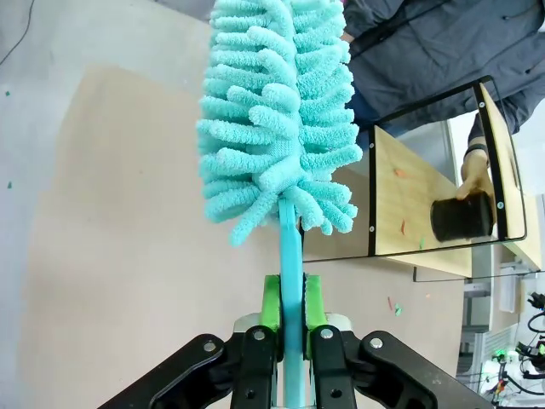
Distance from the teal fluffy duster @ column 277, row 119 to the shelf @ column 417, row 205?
43.9 cm

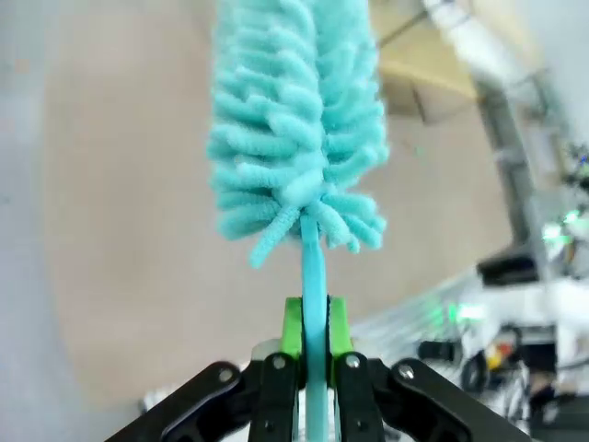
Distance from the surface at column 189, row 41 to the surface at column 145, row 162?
23.0 cm

